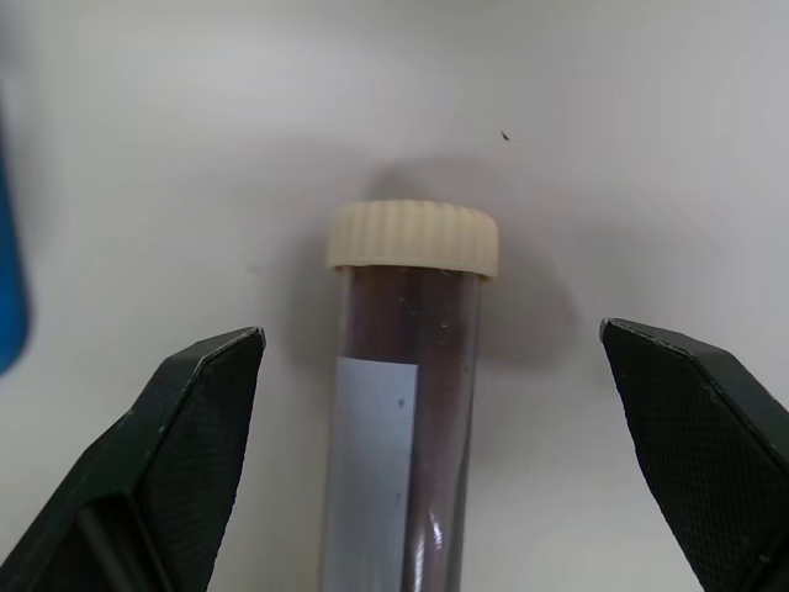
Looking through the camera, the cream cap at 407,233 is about 90 millimeters away.
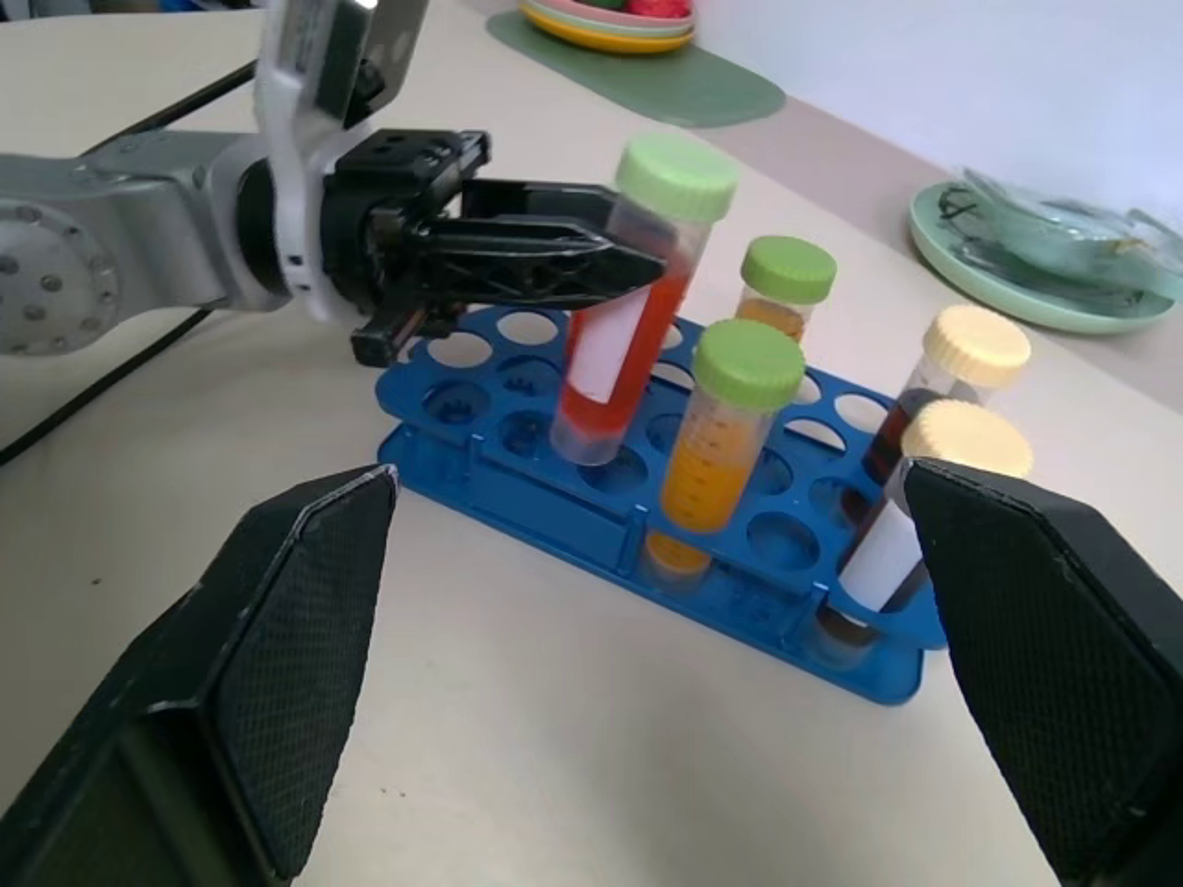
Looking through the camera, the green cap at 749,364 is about 223 millimeters away.
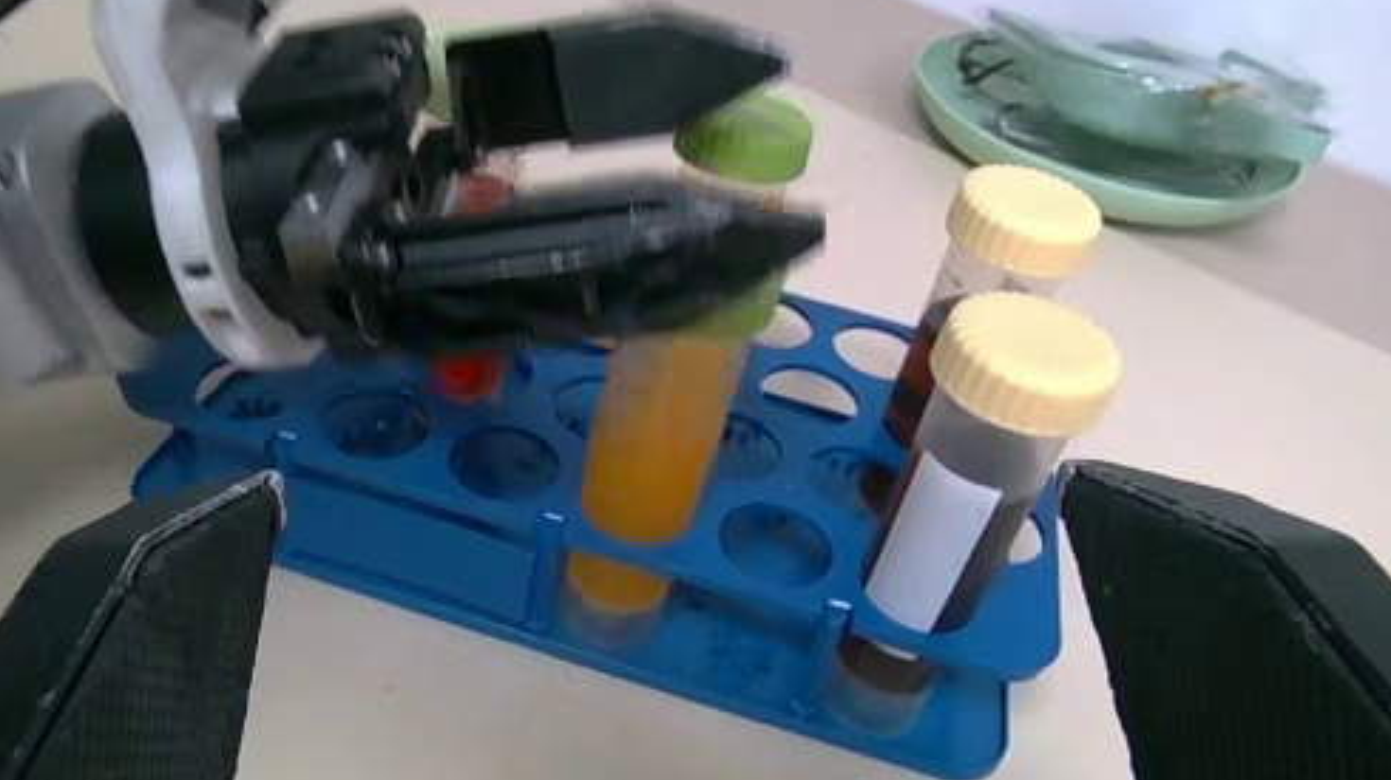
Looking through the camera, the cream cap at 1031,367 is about 209 millimeters away.
